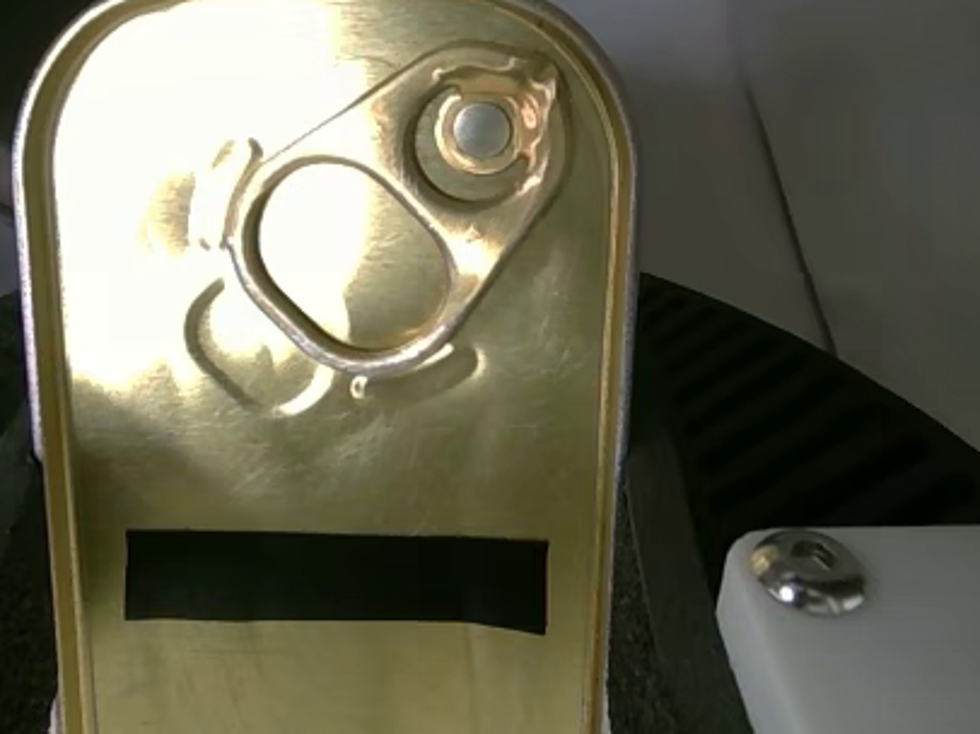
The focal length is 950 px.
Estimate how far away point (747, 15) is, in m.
0.250
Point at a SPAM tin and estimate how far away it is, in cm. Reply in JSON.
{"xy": [346, 452], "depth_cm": 8.5}
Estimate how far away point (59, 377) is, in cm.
8.4
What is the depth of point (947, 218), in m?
0.227
